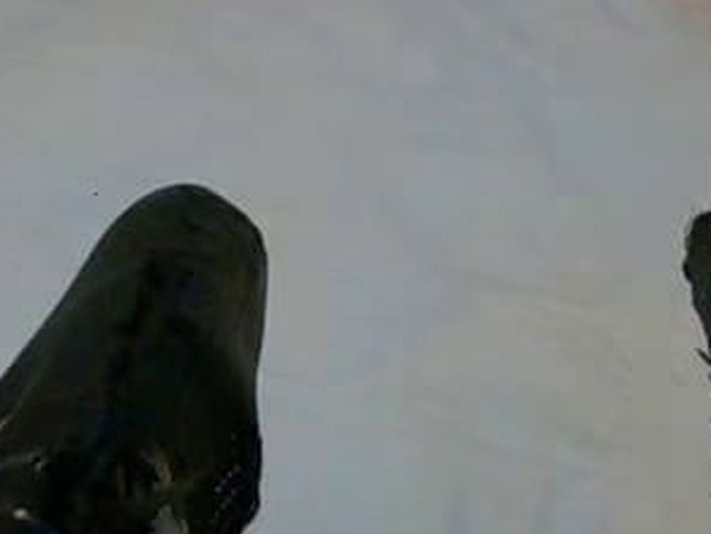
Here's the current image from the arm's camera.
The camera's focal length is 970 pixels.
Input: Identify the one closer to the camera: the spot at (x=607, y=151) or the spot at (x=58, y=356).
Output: The spot at (x=58, y=356)
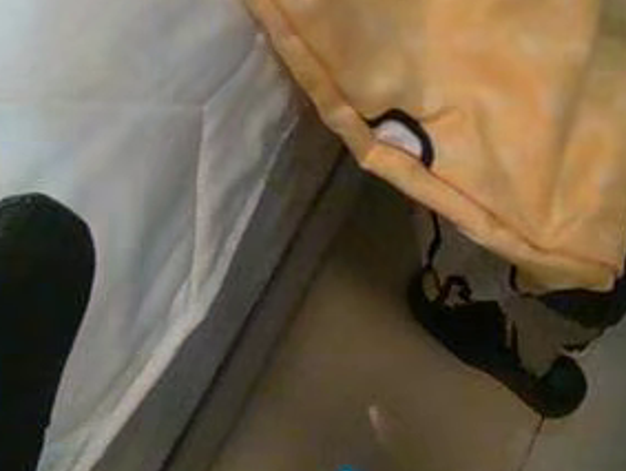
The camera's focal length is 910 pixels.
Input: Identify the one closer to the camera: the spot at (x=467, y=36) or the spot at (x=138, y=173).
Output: The spot at (x=138, y=173)
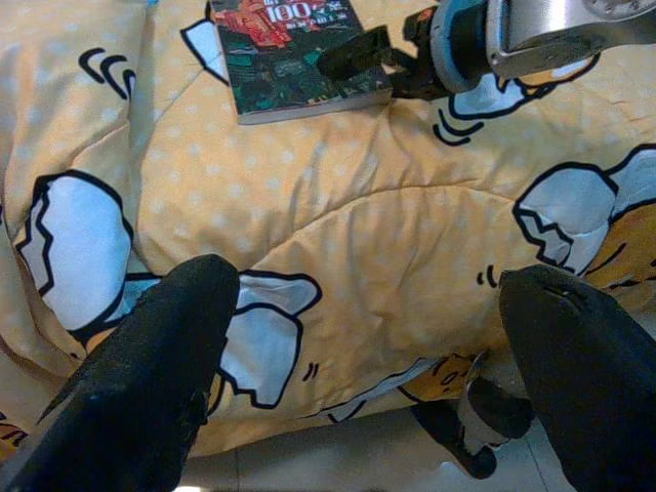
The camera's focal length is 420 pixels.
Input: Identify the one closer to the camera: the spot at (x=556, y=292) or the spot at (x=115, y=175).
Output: The spot at (x=556, y=292)
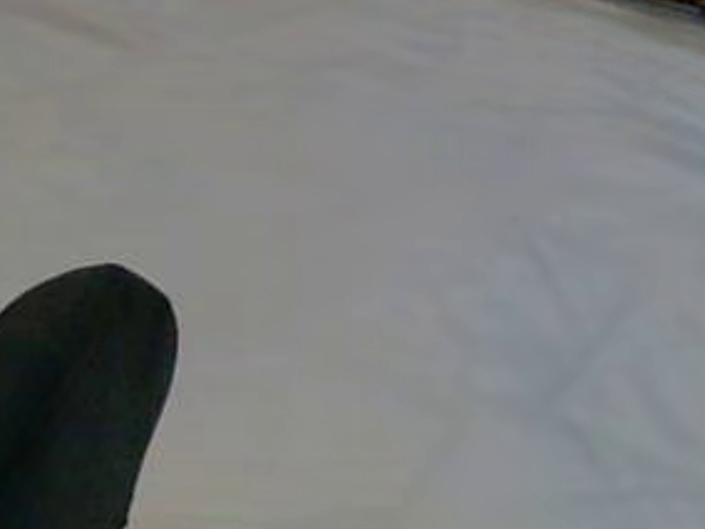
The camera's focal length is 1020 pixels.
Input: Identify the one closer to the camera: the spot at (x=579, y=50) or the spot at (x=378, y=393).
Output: The spot at (x=378, y=393)
